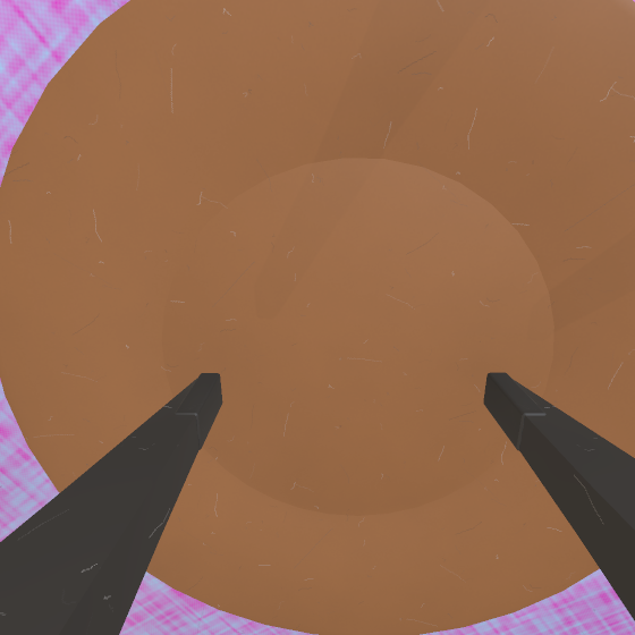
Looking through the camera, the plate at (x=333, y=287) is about 15cm away.
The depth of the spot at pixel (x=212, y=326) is 16cm.
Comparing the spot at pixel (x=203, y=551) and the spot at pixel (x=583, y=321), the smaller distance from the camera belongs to the spot at pixel (x=583, y=321).
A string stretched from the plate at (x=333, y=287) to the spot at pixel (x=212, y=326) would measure 5cm.
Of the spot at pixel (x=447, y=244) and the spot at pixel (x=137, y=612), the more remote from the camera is the spot at pixel (x=137, y=612).
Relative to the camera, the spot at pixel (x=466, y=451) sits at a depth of 17cm.
